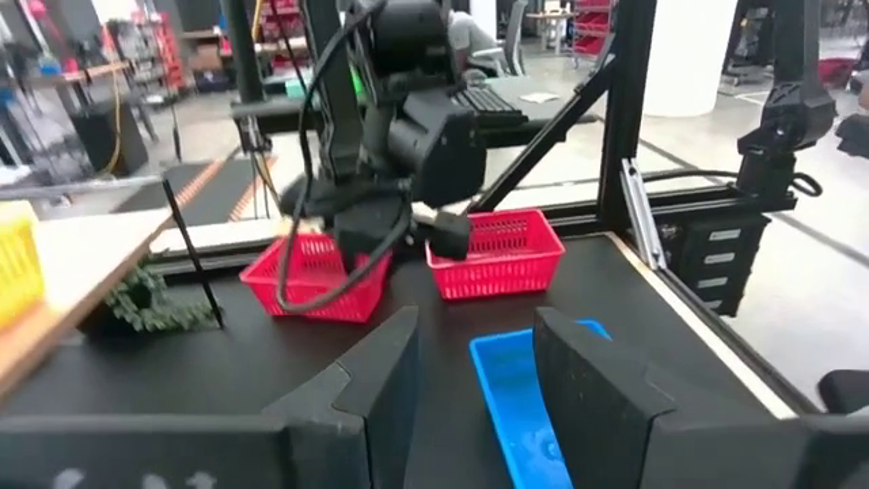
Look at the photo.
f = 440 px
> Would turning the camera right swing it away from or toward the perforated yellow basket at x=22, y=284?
away from
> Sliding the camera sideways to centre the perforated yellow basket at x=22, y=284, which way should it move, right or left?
left
